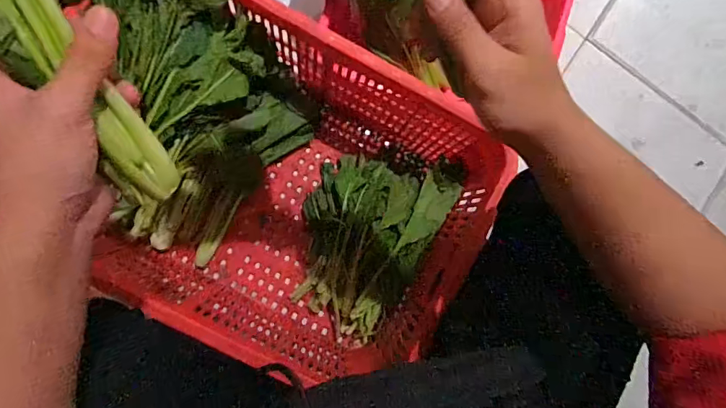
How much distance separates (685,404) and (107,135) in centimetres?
44.8

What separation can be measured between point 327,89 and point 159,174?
1.579 ft

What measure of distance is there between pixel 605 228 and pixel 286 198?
577 millimetres

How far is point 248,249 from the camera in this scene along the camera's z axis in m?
0.796

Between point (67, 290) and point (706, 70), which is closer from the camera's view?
point (67, 290)

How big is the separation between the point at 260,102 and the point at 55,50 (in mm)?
481

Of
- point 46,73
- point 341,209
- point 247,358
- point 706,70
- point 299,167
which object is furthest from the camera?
point 706,70

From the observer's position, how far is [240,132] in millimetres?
734

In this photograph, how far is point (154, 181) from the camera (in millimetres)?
293

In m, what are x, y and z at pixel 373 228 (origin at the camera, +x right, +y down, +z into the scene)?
(0.017, 0.040, 0.706)

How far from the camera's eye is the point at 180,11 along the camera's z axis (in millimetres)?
603

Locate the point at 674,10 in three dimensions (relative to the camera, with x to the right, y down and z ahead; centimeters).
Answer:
(70.1, -43.6, 99.1)

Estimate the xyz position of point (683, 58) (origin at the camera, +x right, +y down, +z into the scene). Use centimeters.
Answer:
(72.8, -33.1, 100.1)

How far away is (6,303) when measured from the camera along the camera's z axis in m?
0.247

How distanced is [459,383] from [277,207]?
1.409ft

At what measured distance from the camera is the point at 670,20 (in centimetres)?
100.3

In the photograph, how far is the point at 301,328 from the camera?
2.576 feet

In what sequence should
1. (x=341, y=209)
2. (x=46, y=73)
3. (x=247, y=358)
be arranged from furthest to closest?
(x=341, y=209) → (x=247, y=358) → (x=46, y=73)

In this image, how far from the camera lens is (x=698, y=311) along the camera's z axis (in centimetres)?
33.1

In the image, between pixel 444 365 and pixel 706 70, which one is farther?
pixel 706 70

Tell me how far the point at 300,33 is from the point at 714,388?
576 millimetres

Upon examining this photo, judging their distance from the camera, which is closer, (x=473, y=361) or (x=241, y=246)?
(x=473, y=361)

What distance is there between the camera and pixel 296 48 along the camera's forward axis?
65.9 centimetres
